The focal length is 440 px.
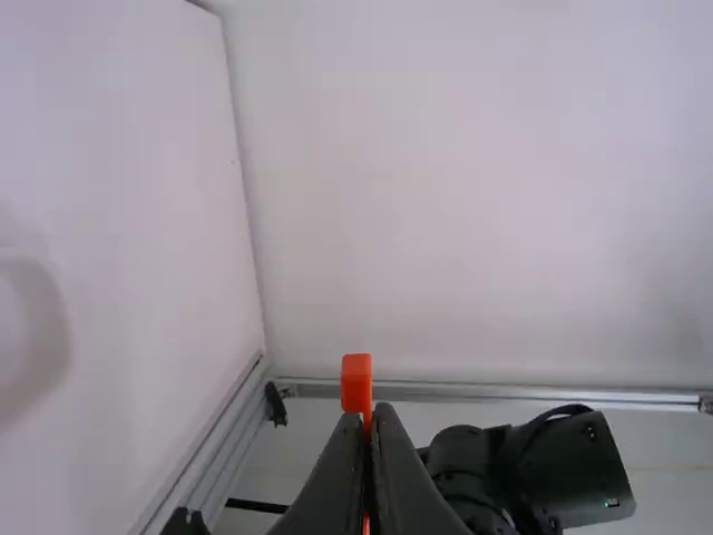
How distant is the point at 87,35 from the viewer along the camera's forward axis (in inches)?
18.94

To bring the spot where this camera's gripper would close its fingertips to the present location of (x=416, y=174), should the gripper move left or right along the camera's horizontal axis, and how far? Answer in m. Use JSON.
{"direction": "right", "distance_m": 0.097}

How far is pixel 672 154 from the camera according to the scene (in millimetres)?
777

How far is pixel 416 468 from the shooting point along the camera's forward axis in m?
0.07

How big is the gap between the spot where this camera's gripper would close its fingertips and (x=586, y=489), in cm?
21.3

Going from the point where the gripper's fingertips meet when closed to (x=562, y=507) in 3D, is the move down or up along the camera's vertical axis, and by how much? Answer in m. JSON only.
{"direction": "down", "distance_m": 0.100}

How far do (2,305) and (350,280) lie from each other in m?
0.63

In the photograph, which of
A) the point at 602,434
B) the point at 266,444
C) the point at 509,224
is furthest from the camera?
the point at 266,444

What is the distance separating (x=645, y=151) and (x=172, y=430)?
0.93m

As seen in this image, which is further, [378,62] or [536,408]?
[536,408]

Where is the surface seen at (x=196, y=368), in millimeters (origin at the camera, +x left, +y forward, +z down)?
(278, 710, 158)

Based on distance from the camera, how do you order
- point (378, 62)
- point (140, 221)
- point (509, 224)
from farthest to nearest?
point (509, 224) > point (378, 62) > point (140, 221)

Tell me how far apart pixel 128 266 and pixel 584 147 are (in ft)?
2.54

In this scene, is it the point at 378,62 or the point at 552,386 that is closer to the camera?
the point at 378,62

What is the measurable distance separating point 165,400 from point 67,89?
415mm

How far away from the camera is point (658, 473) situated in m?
0.98

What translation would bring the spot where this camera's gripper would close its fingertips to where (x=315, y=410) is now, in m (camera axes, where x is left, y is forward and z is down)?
(0.123, 0.962, 0.304)

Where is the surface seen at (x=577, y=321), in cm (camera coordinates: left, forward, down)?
(-44.2, 90.4, 10.4)

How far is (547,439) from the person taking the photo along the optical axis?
0.26m

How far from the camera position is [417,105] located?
0.81m

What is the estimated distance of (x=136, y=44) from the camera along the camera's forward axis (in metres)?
0.56

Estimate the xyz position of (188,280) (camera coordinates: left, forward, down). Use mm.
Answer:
(282, 691, 14)

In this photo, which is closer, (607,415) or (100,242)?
(100,242)

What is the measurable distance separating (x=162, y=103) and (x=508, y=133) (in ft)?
1.92

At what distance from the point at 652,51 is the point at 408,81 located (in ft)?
1.36

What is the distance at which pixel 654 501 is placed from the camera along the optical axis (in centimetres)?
100.2

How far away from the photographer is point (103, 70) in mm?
504
